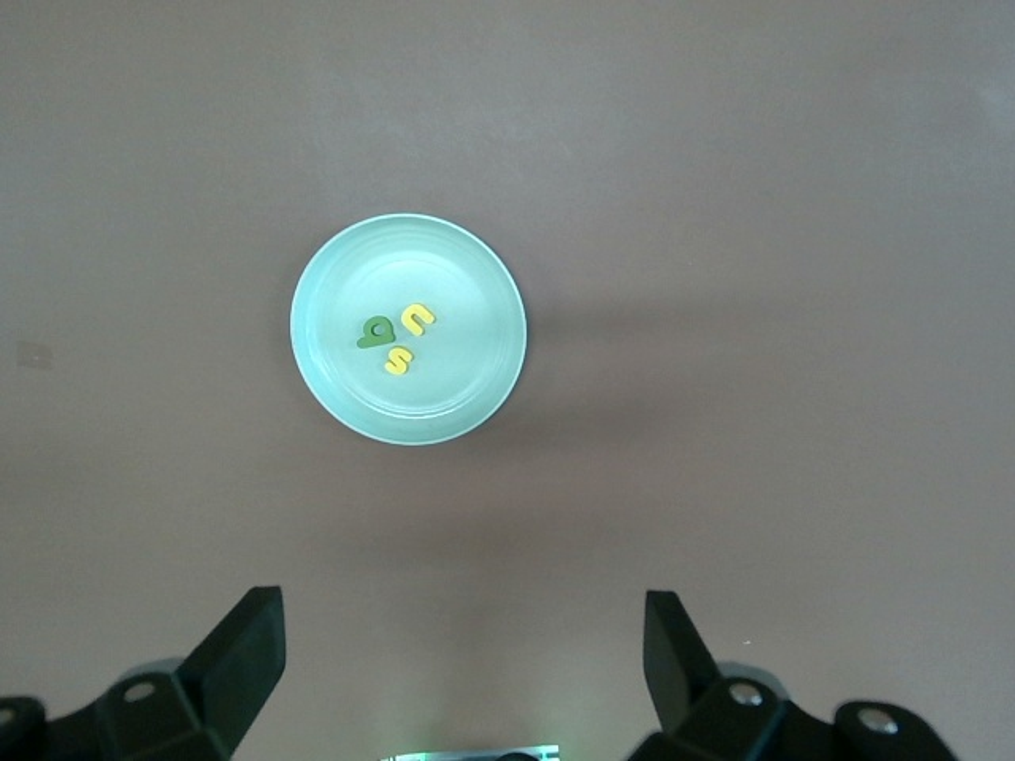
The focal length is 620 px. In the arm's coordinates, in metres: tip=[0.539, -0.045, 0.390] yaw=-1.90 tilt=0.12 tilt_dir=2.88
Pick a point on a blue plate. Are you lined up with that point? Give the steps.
Blue plate: at (406, 325)
Spot straight below the gripper: (490, 349)
Error right in the image ≈ -0.072 m
Error up in the image ≈ 0.022 m
Image right, in the arm's axes = (cos(yaw), sin(yaw)) = (cos(-1.90), sin(-1.90)) = (-0.323, -0.946)
Image up, in the arm's axes = (-sin(yaw), cos(yaw)) = (0.946, -0.323)
Move = error right × image right + error up × image up = -0.072 × (-0.323, -0.946) + 0.022 × (0.946, -0.323) = (0.044, 0.061) m
Goal = tip + move = (0.539, -0.045) + (0.044, 0.061) = (0.583, 0.016) m
Distance to move = √(0.044² + 0.061²) = 0.075 m
Lined up (within 0.02 m)? 0.075 ≥ 0.02, so no
